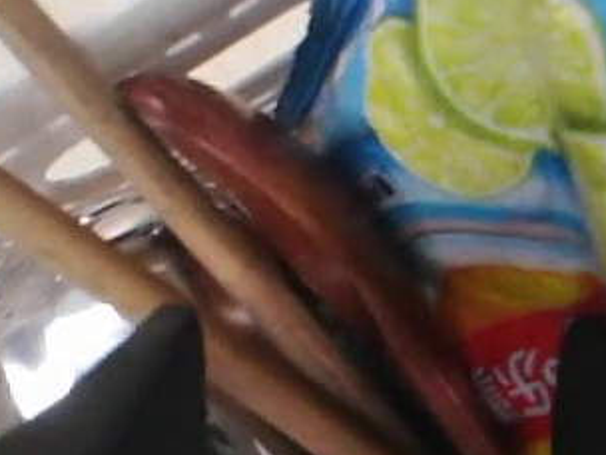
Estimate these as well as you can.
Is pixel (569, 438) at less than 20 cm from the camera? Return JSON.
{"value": true}

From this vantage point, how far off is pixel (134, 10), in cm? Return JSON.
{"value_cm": 11.4}

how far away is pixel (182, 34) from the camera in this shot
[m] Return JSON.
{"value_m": 0.117}

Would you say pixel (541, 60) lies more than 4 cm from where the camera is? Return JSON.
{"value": true}

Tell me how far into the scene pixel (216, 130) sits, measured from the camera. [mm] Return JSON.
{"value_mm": 109}

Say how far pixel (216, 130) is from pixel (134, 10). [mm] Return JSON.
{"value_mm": 18}

